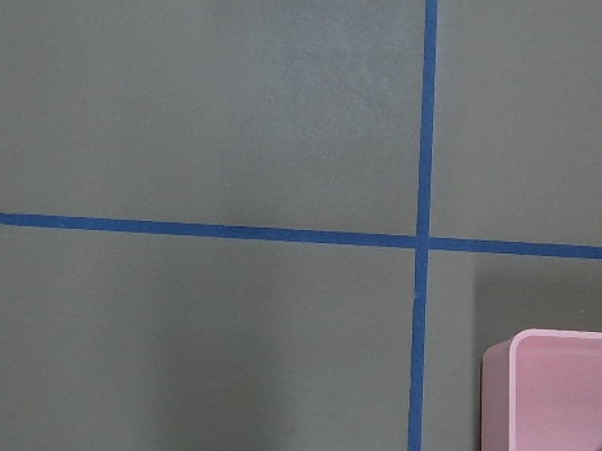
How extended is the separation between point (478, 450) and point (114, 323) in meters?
0.298

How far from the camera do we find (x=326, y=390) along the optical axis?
0.461 metres

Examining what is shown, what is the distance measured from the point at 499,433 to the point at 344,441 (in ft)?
0.399

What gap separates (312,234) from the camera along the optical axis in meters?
0.487

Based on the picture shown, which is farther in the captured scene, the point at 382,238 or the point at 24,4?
the point at 24,4

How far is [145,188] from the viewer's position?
1.640 feet

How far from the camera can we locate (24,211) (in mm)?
501

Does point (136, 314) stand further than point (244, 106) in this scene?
No

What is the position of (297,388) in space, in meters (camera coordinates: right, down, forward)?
(-0.003, 0.126, 0.462)

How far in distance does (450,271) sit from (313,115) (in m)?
0.170

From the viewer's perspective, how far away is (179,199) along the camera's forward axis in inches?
19.56

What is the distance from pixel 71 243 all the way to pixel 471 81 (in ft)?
1.161

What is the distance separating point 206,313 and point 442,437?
206 millimetres

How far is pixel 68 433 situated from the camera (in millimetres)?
463

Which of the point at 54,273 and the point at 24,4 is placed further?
the point at 24,4

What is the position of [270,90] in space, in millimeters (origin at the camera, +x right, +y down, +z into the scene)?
(-25, -112, 512)

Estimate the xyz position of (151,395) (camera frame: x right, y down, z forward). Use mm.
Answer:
(-116, 131, 466)

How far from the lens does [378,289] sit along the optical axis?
47.5cm

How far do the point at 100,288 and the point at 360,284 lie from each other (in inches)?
8.15

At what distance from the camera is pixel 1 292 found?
488mm

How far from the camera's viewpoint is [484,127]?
1.634 ft
